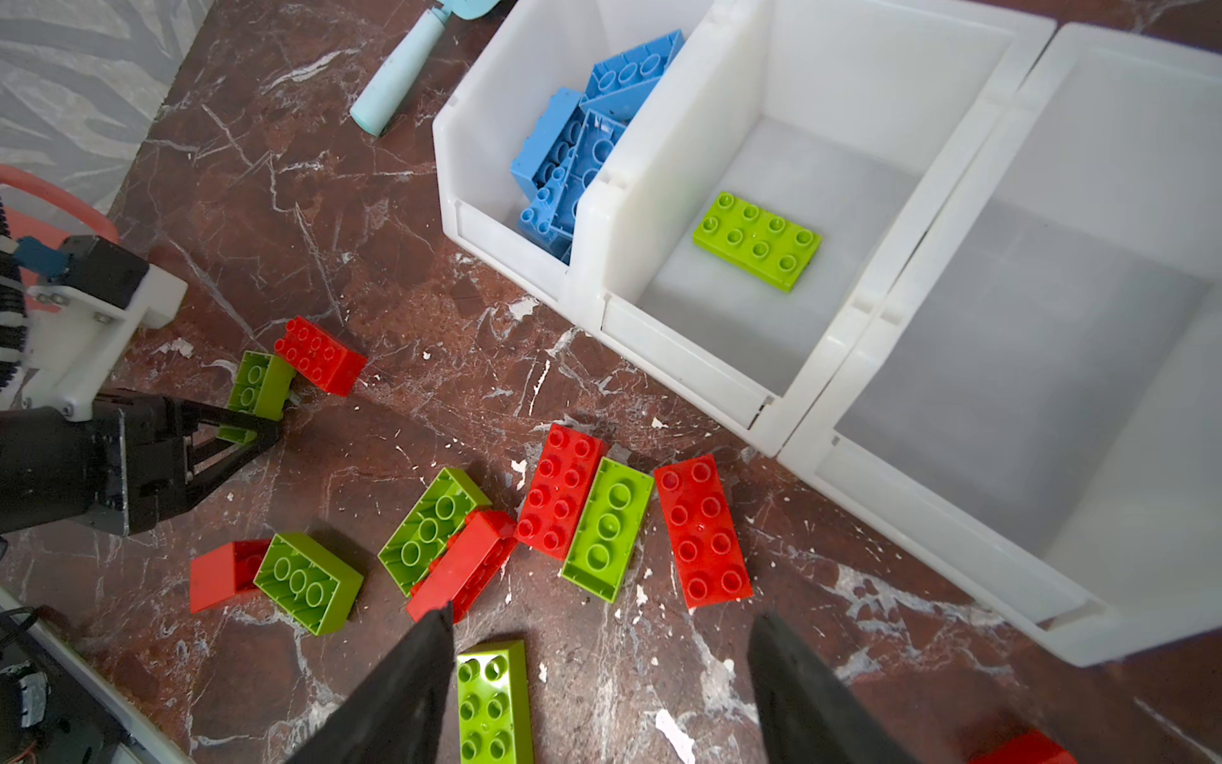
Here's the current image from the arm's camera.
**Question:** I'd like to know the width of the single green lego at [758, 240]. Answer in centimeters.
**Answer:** 3.5 centimeters

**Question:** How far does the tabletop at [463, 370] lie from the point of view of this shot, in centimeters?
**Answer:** 29.4 centimeters

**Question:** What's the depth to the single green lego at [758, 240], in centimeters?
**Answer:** 23.9 centimeters

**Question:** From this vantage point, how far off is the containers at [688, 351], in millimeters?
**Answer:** 206 millimeters

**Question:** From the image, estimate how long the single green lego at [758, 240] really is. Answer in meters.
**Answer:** 0.062 meters

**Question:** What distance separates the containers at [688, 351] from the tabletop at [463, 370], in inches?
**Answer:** 6.3 inches

